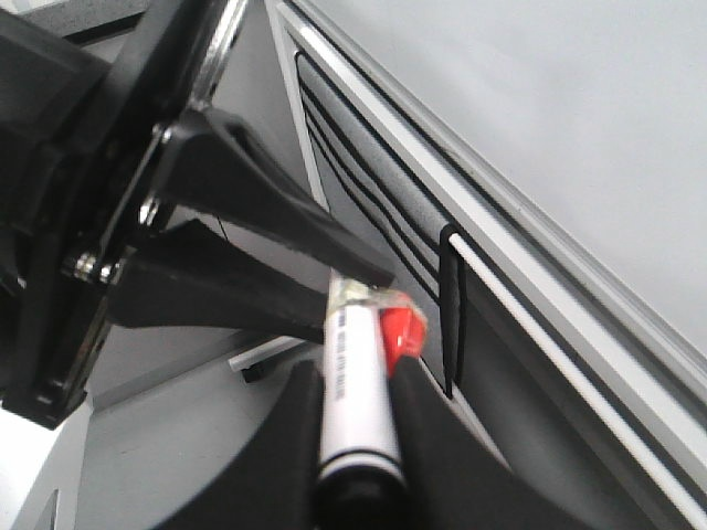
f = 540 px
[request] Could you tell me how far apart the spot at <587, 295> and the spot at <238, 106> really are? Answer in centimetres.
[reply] 62.7cm
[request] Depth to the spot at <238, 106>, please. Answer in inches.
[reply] 31.7in
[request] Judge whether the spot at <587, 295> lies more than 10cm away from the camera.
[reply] Yes
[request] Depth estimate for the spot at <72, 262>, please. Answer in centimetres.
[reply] 14.5cm
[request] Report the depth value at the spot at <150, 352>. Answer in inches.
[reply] 43.5in
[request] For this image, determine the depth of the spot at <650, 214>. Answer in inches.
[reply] 9.1in
